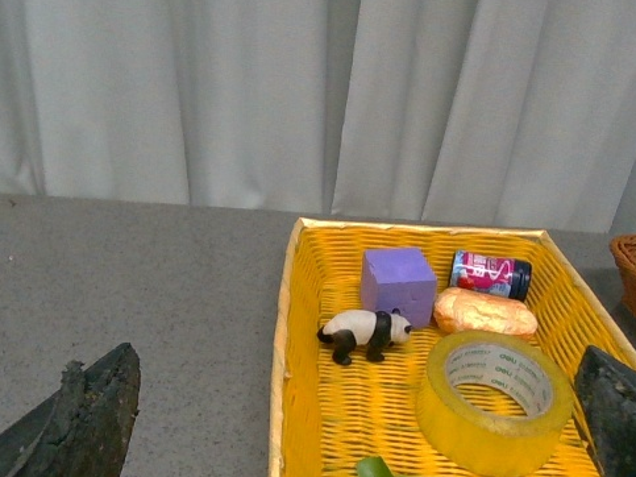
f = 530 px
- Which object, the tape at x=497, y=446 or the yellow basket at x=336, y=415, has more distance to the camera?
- The yellow basket.
